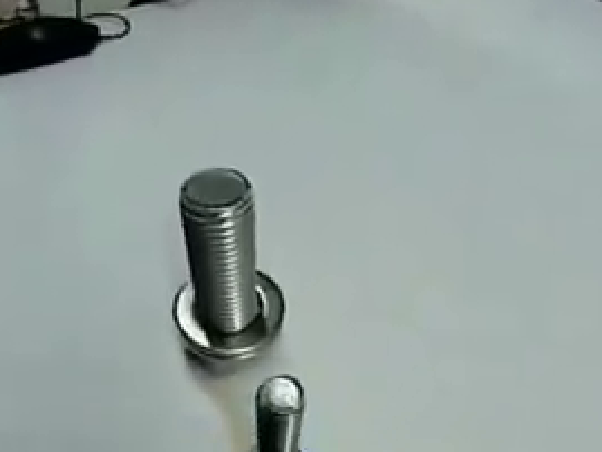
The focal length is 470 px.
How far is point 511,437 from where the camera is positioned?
0.134 metres

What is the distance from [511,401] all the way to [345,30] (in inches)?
13.37

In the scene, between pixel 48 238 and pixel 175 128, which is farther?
pixel 175 128

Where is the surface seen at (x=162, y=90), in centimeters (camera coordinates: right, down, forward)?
(-9.0, -9.0, 29.2)

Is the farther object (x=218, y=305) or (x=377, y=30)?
(x=377, y=30)

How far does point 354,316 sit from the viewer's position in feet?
0.554

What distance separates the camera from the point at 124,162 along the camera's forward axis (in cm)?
23.2

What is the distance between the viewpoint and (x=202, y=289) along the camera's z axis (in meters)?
0.130

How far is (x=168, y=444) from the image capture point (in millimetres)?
128

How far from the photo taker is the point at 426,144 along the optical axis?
257 millimetres

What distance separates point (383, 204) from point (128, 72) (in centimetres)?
21.6

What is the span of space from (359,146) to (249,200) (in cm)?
14.9

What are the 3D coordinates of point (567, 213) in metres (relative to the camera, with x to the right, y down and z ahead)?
(0.142, -0.008, 0.222)

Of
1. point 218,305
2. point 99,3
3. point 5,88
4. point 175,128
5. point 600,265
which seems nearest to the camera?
point 218,305

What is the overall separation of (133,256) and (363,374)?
0.103 m

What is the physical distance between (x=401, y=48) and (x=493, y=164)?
0.541 ft

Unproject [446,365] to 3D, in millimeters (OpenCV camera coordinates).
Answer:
(52, 48, 154)

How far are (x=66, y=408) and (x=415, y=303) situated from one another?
0.131 m

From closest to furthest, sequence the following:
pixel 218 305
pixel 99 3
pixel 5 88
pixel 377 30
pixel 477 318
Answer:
pixel 218 305
pixel 477 318
pixel 5 88
pixel 377 30
pixel 99 3

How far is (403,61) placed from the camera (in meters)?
0.343

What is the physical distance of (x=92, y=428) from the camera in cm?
12.9

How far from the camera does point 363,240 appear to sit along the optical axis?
0.198 m

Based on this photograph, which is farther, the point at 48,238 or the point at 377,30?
the point at 377,30
